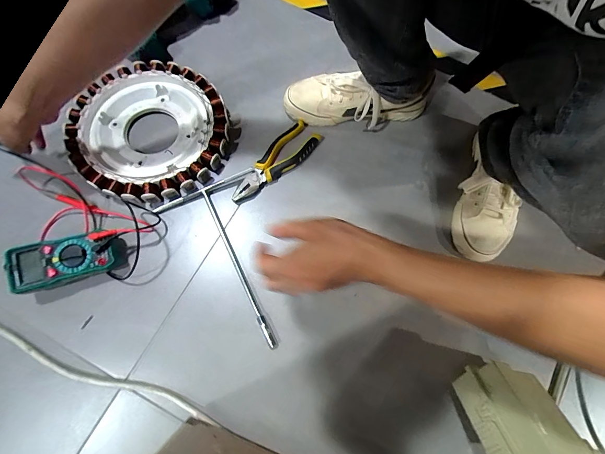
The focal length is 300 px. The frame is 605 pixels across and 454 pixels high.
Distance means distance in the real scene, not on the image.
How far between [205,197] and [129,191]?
0.108m

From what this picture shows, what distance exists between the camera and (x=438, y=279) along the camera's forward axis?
0.738ft

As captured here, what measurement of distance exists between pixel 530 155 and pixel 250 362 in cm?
40.9

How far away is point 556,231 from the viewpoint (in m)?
0.517

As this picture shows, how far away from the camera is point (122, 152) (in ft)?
1.521

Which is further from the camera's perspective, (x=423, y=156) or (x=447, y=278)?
(x=423, y=156)

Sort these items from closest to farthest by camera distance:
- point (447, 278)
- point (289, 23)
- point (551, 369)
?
point (447, 278) → point (551, 369) → point (289, 23)

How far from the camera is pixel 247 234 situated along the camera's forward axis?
48.1 centimetres

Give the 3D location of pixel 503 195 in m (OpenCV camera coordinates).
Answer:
(0.317, -0.050, 0.468)

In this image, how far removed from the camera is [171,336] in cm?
42.9

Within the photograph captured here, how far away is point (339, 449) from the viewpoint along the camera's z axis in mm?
393

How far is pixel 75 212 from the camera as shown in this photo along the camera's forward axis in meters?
0.444

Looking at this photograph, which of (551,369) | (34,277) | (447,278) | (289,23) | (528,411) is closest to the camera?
(447,278)

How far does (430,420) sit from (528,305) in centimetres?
32.3

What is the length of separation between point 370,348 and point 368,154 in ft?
1.085

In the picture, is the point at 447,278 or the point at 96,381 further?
the point at 96,381

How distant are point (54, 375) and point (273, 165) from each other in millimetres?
426

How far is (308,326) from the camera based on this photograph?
1.476 ft

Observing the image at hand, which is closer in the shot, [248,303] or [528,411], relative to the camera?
[528,411]

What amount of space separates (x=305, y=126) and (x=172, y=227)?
0.288m

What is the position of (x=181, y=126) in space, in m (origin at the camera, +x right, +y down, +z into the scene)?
(-0.202, -0.167, 0.491)

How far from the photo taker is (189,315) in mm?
437

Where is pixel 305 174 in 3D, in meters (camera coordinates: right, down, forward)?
(0.004, -0.089, 0.506)
